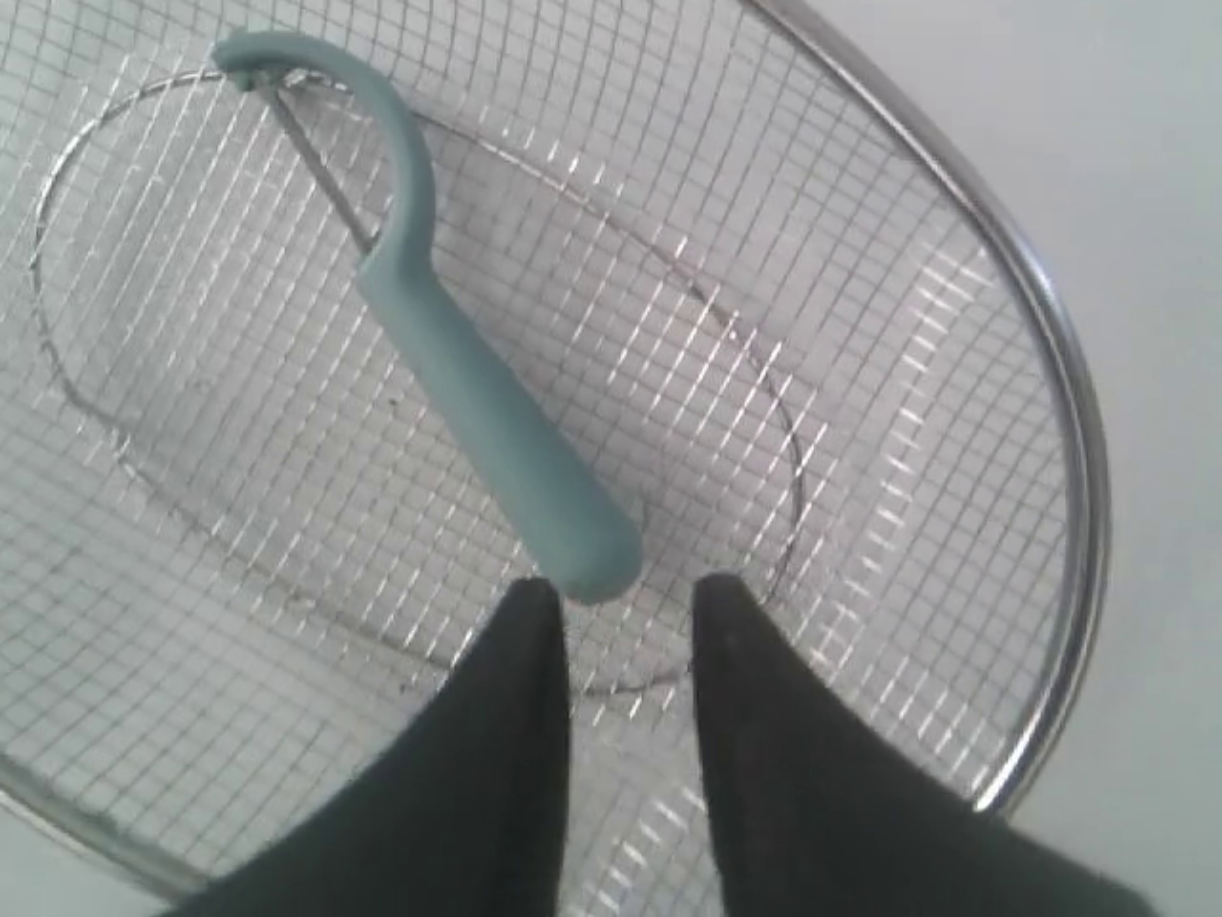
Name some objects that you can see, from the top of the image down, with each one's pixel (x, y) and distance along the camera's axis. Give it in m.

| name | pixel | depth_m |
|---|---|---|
| metal wire mesh basket | [770, 306] | 0.229 |
| teal handled tool | [577, 535] | 0.212 |

